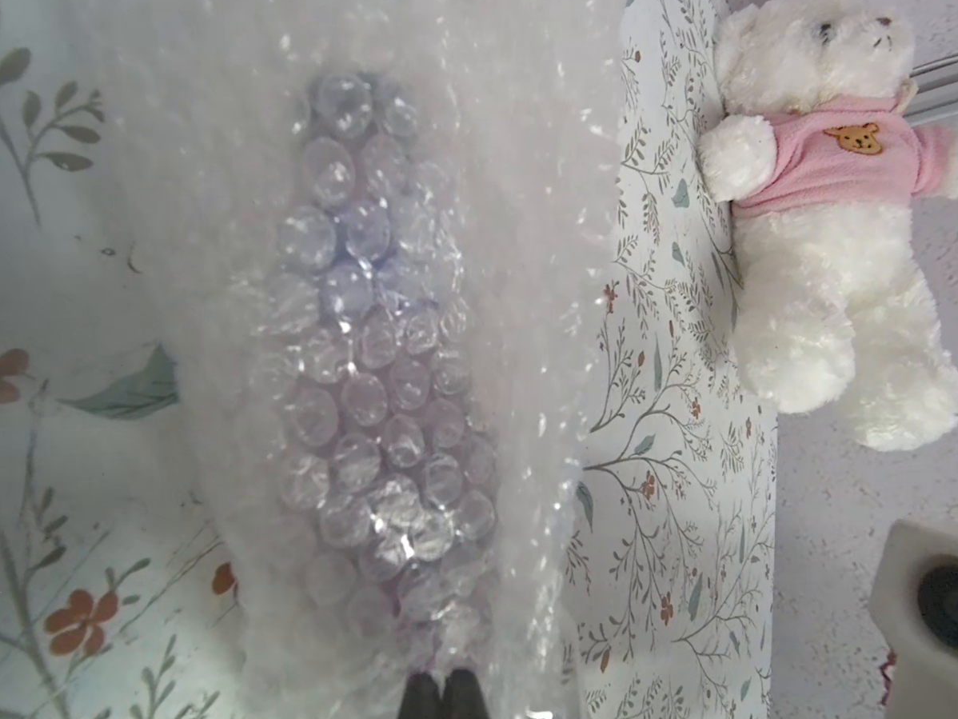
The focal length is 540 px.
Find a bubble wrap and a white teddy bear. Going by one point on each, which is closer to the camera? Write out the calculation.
Bubble wrap: pixel (365, 117), depth ≈ 11.4 cm
White teddy bear: pixel (818, 164), depth ≈ 36.9 cm
Depths: 11.4 < 36.9
Closer: bubble wrap
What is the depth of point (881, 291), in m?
0.384
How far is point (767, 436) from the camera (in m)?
0.495
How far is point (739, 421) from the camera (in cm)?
42.1
